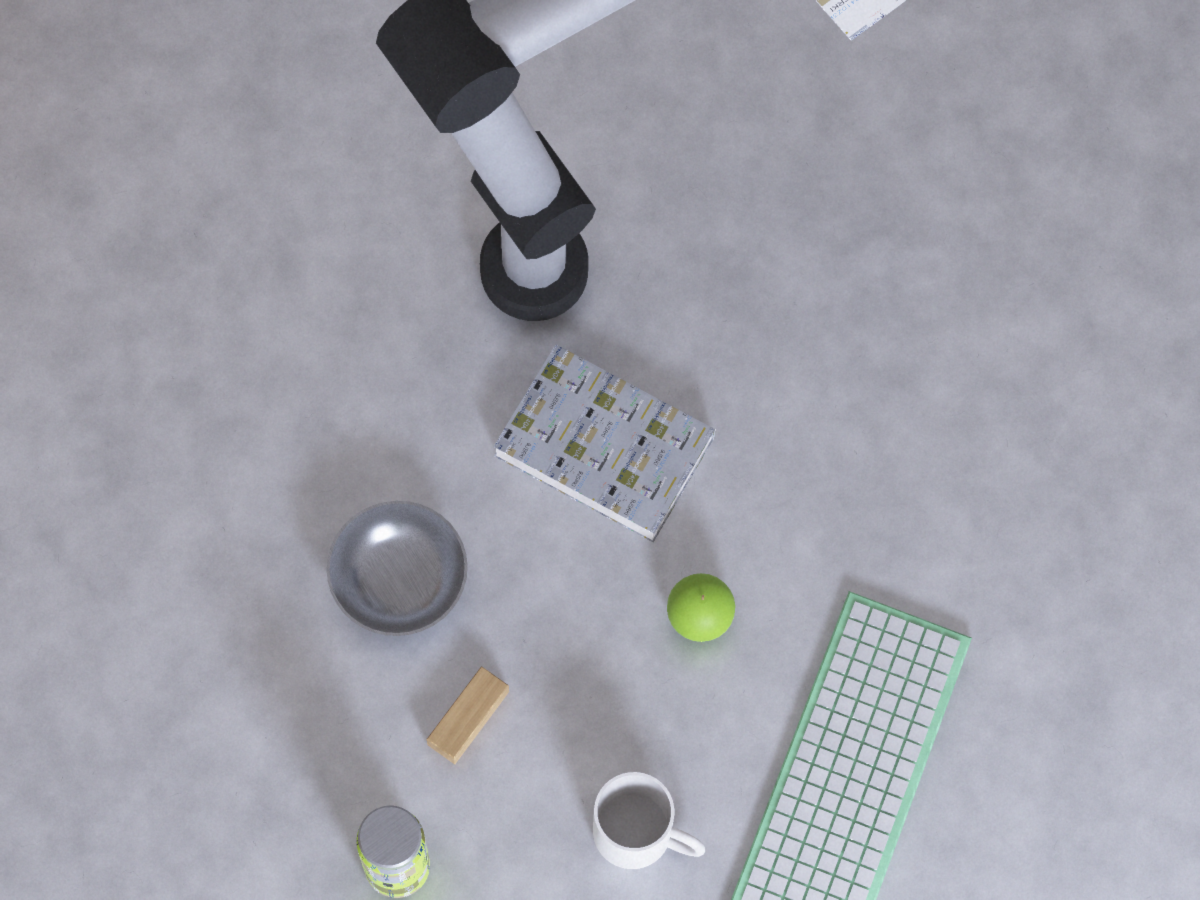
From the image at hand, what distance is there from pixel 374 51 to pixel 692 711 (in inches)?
31.00

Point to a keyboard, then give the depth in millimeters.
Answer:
(854,757), 2931 millimeters

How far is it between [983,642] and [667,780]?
1.132 feet

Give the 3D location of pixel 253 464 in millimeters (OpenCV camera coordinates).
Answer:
(-350, 15, 3035)

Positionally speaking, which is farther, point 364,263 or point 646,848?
point 364,263

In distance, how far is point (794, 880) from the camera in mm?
2894

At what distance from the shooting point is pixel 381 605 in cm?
298.5

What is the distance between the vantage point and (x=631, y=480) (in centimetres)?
300.3

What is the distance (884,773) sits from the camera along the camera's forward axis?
2.926 m

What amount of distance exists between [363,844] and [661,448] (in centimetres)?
52.3

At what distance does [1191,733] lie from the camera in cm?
296.1

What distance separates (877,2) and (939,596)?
0.591m

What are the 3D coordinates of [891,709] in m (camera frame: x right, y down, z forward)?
(0.286, 0.254, 2.946)

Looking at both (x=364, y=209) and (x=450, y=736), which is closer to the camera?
(x=450, y=736)

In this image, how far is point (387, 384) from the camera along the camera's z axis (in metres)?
3.064

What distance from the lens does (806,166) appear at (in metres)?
3.148

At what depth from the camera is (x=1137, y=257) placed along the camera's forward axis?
10.240ft

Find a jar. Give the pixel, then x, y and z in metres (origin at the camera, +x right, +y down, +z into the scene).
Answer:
(393, 851), at (-0.190, 0.369, 2.762)
